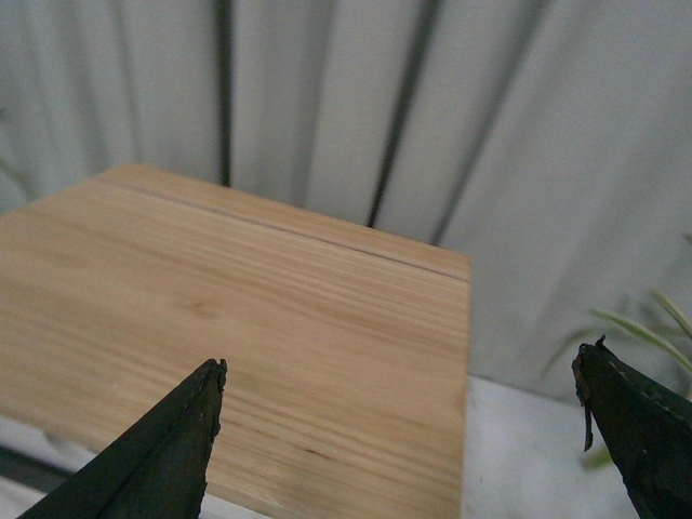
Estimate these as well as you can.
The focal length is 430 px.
Relative to the camera, the spot at pixel x=62, y=194 is deeper than the spot at pixel x=448, y=470 by 163 mm.
The camera sees the spot at pixel x=452, y=158 at a depth of 385 mm.
The distance between the lens and the spot at pixel x=88, y=79 is 432 mm.
Seen from the camera, the spot at pixel x=115, y=400 lies at a depth of 205 mm.
